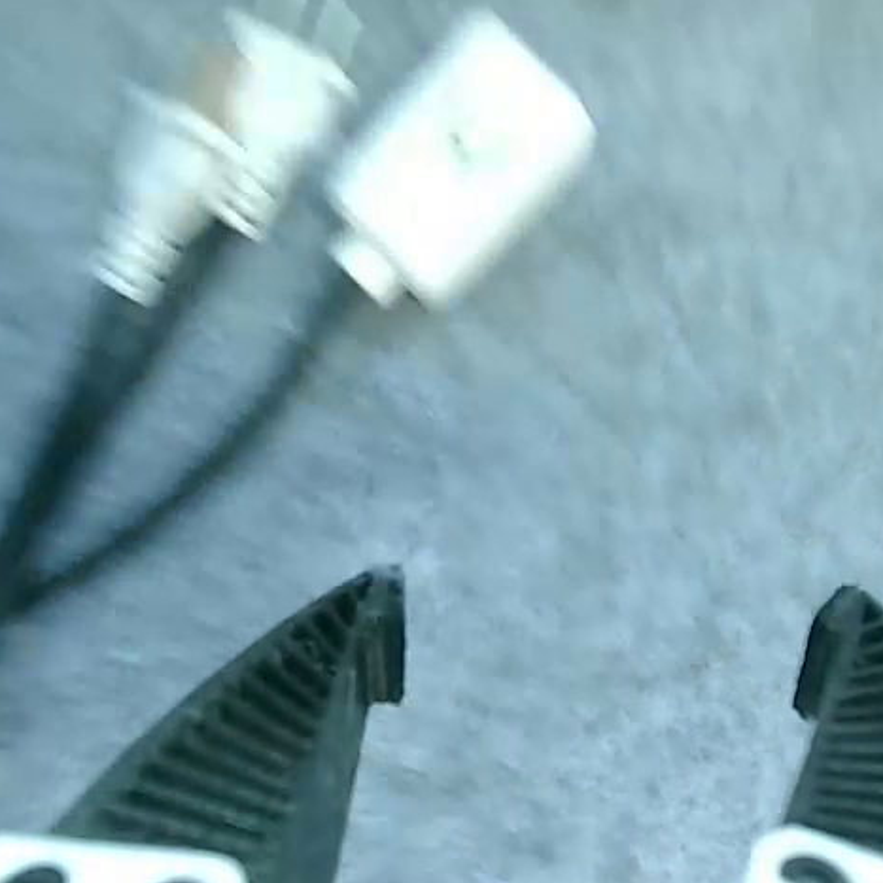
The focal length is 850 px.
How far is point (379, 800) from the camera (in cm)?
17.4
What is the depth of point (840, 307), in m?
0.192
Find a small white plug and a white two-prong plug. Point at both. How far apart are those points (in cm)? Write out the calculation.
Small white plug: pixel (488, 133), depth ≈ 16.8 cm
White two-prong plug: pixel (210, 152), depth ≈ 18.1 cm
Offset in the image plane ≈ 5.9 cm
Depth offset = 18.1 - 16.8 = 1.3 cm
Straight-line distance = √(offset in the image plane² + depth offset²) = √(5.9² + 1.3²) = 6.0 cm
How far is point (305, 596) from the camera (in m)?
0.176
